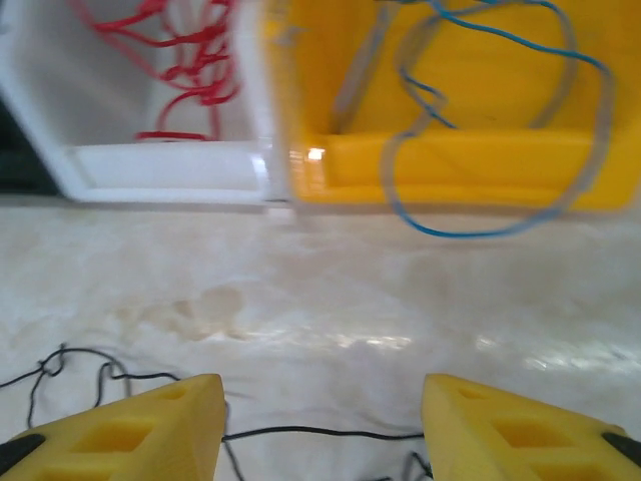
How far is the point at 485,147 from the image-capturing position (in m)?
0.133

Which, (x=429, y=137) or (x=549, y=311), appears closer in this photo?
(x=429, y=137)

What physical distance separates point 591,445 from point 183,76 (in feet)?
0.796

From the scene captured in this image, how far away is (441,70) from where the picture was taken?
18.5cm

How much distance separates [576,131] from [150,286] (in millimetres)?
202

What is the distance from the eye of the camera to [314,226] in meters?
0.191

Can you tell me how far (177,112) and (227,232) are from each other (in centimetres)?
8.0

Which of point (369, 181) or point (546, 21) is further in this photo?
point (546, 21)

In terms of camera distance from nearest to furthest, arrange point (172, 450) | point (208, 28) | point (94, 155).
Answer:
point (172, 450), point (94, 155), point (208, 28)

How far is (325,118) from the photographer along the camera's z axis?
159 millimetres

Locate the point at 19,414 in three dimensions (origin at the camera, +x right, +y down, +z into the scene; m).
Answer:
(-0.168, 0.095, 0.217)

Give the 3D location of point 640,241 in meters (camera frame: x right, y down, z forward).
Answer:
(0.126, -0.001, 0.153)

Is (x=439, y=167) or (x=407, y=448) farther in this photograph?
(x=407, y=448)

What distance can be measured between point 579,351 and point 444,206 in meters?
0.078

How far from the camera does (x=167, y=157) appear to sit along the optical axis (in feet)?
0.555

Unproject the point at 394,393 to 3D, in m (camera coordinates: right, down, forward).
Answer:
(0.031, 0.063, 0.167)

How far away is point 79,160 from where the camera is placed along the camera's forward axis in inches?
7.17

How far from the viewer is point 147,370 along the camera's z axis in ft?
0.659

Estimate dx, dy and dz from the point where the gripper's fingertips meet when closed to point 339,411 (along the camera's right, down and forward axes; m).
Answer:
(0.007, 0.037, 0.078)

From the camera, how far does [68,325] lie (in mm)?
220

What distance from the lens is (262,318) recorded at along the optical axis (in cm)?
18.9

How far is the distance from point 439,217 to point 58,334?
216 millimetres

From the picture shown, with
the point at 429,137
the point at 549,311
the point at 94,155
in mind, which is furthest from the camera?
the point at 94,155

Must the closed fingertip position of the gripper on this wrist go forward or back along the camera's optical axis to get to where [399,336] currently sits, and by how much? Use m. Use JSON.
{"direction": "forward", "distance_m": 0.078}

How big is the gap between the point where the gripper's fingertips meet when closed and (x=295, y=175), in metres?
0.087

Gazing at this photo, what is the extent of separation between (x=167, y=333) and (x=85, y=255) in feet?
0.242

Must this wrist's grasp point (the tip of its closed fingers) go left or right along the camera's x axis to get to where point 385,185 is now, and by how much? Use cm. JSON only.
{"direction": "right", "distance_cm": 2.4}
